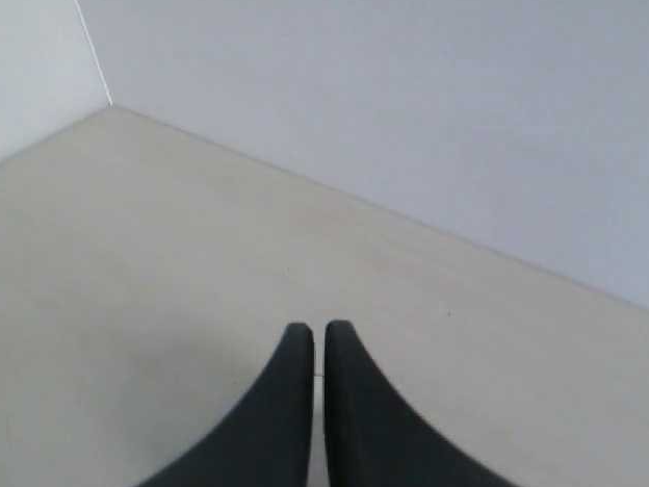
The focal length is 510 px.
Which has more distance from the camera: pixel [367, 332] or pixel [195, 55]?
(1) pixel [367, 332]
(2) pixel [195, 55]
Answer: (2)
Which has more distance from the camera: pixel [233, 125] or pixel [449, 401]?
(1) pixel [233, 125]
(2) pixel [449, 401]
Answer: (1)
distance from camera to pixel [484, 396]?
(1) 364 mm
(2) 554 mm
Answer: (2)
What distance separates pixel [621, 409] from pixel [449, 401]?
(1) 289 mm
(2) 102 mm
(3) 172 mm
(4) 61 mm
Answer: (3)
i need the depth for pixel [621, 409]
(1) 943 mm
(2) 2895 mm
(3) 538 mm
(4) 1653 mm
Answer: (3)
